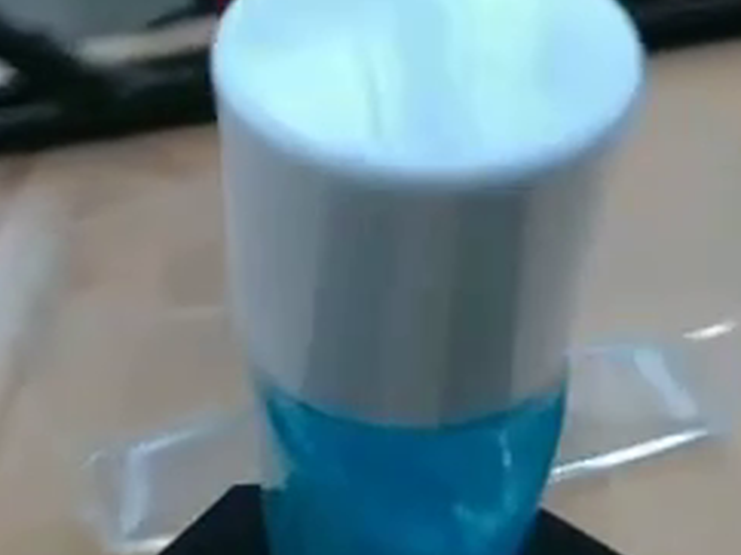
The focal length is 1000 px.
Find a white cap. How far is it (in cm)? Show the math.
Position in the image: (427, 56)
Edges: (225, 179), (595, 179)
Size in pixels = 595 - 225 = 370 px
Physical size: about 1.9 cm
Distance from the camera = focal length * physical size / size in pixels = 1000 * 1.9 / 370 = 5.1 cm
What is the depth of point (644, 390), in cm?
30.0
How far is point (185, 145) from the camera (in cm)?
51.8
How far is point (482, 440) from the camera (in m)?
0.059
